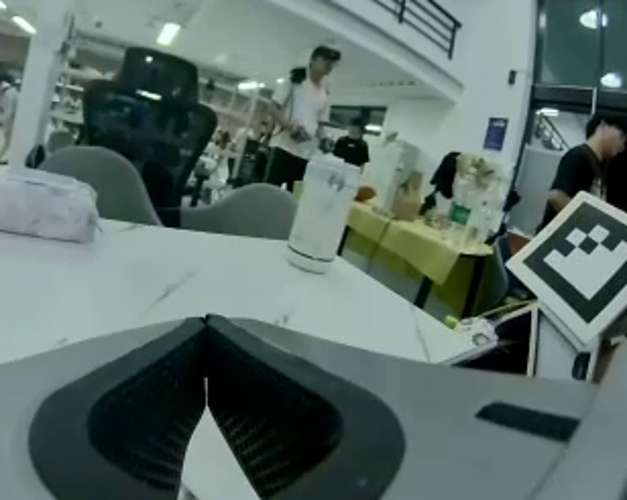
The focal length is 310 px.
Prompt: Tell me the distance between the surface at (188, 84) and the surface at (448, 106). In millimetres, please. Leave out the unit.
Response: 5201

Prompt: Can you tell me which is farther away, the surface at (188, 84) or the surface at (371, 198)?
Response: surface at (371, 198)

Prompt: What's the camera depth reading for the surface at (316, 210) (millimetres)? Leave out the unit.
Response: 511

